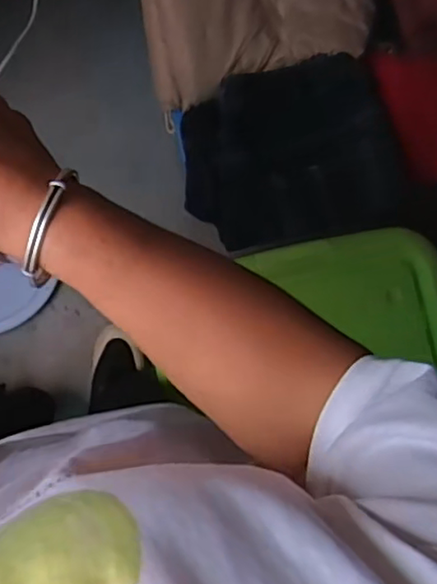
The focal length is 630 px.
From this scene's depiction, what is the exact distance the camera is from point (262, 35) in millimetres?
875

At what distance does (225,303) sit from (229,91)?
0.609 metres

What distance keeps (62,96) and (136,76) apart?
0.555ft

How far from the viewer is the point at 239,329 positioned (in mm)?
317

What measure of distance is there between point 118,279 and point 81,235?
28 mm

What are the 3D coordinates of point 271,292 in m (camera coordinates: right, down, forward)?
(0.028, 0.000, 0.335)

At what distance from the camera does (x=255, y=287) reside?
13.13 inches

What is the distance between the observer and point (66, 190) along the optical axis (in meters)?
0.309

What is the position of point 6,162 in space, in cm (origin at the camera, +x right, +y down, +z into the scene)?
(-10.3, -6.3, 29.9)

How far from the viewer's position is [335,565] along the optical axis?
8.25 inches

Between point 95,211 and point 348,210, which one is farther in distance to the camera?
point 348,210

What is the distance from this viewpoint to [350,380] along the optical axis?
319 millimetres

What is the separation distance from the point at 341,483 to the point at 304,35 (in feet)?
2.455

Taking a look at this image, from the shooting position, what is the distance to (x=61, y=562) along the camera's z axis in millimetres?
223

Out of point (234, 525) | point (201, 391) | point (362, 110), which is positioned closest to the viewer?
point (234, 525)

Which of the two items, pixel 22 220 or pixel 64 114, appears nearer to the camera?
pixel 22 220

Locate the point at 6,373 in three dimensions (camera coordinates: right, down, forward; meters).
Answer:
(-0.420, 0.160, 1.238)

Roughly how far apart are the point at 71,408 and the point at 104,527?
1.117 m

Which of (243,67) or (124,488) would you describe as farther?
(243,67)

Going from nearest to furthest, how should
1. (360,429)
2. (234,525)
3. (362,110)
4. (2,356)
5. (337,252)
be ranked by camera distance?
(234,525) → (360,429) → (362,110) → (337,252) → (2,356)

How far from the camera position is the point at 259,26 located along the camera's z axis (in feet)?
2.863

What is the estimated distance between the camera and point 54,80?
1250mm

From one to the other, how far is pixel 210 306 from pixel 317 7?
717 mm
